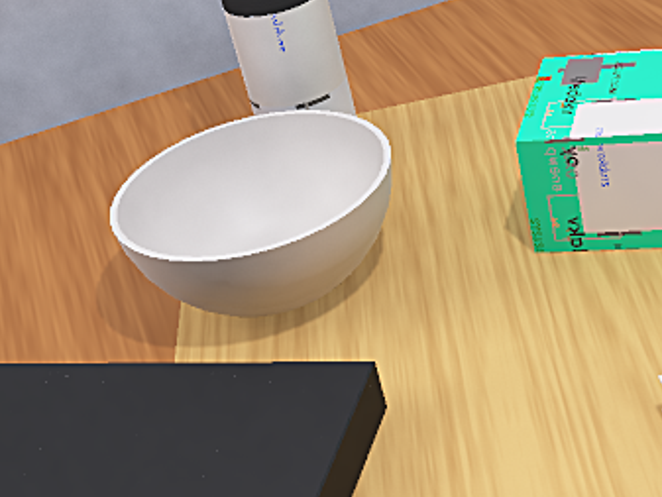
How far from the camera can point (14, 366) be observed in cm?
60.0

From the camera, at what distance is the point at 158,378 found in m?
0.568

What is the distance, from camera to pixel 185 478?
20.11 inches

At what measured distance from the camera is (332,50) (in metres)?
0.699

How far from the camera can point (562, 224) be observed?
61.3 cm

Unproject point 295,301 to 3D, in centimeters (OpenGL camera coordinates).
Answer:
(-1.5, -2.3, -60.7)

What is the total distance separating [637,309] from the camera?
22.60 inches

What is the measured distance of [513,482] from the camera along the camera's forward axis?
0.504 m

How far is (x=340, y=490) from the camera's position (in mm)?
506

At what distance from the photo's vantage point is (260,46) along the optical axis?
2.247 feet

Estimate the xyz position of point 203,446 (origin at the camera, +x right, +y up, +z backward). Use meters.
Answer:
(-0.047, -0.073, -0.524)
